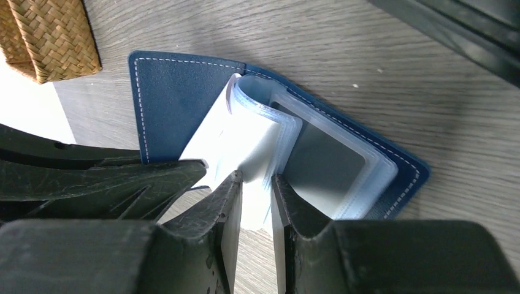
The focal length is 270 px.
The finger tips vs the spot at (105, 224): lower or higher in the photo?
Higher
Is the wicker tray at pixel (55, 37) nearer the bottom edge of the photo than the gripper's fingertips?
No
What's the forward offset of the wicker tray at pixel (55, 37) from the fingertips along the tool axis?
Roughly 17.6 centimetres
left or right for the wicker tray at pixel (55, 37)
Left
